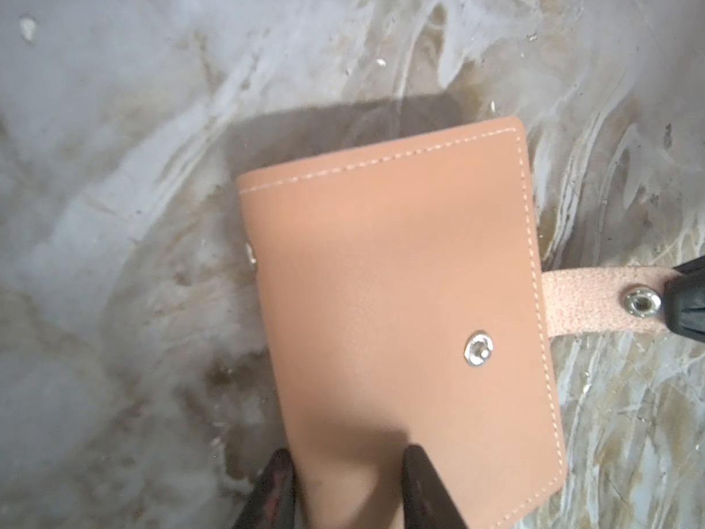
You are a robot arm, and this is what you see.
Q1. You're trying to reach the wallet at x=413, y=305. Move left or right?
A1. Going by the photo, right.

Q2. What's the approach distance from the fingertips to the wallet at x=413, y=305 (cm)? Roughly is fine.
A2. About 1 centimetre along the axis.

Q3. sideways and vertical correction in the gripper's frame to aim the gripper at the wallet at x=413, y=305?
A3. Move 1.5 cm right and 3.7 cm up.

